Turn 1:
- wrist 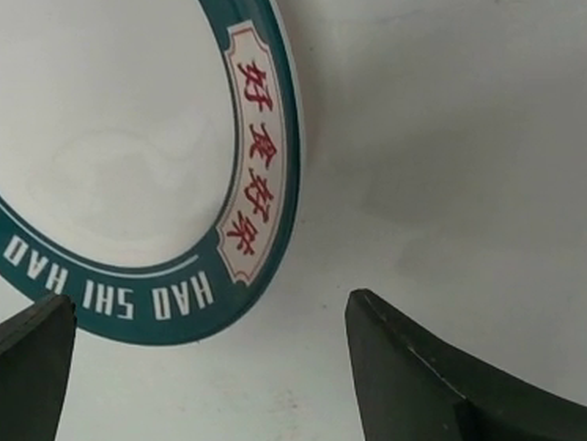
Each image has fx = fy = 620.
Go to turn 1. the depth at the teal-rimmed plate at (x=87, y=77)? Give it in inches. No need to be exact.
7
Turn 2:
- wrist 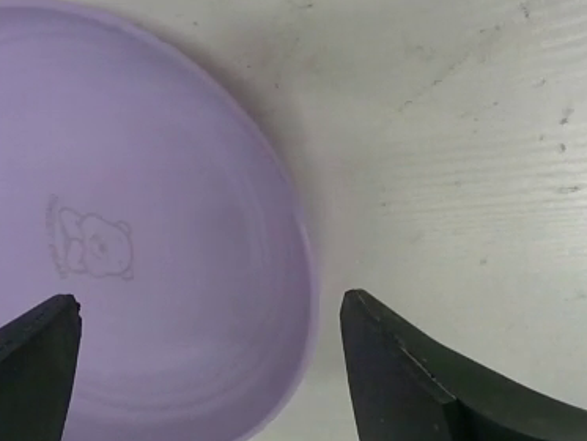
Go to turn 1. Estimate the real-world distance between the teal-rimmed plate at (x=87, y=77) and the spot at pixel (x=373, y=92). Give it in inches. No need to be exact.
3
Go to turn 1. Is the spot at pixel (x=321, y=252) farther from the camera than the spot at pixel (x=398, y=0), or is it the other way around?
spot at pixel (x=321, y=252)
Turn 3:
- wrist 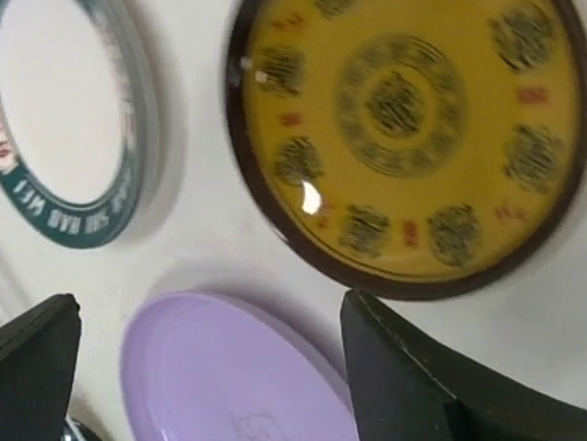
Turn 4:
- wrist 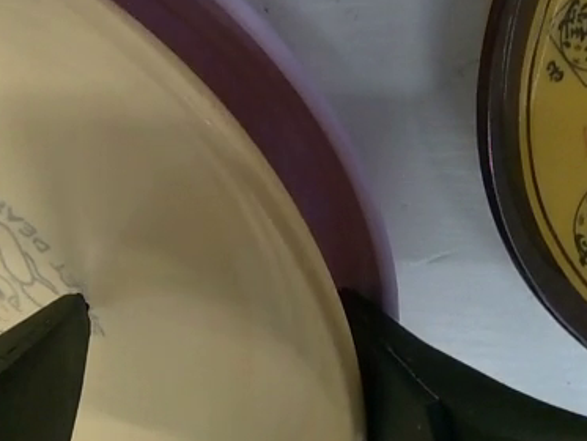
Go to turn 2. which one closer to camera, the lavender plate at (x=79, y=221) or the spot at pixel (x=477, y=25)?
spot at pixel (x=477, y=25)
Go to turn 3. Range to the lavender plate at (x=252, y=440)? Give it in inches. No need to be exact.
14
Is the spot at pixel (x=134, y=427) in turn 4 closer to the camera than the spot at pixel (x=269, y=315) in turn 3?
yes
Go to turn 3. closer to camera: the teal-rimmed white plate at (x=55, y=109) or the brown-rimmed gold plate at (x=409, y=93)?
brown-rimmed gold plate
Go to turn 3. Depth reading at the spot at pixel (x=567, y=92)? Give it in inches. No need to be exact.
8
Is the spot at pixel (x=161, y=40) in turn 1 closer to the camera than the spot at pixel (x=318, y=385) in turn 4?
no
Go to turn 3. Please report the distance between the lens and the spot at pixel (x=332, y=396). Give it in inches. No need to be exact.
12
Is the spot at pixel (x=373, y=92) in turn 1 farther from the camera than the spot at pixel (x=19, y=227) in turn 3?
no
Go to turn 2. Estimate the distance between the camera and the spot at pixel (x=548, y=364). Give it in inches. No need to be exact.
9
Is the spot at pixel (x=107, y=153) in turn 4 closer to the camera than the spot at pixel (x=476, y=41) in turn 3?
yes
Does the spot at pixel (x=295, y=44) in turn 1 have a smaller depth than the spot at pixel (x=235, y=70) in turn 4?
no
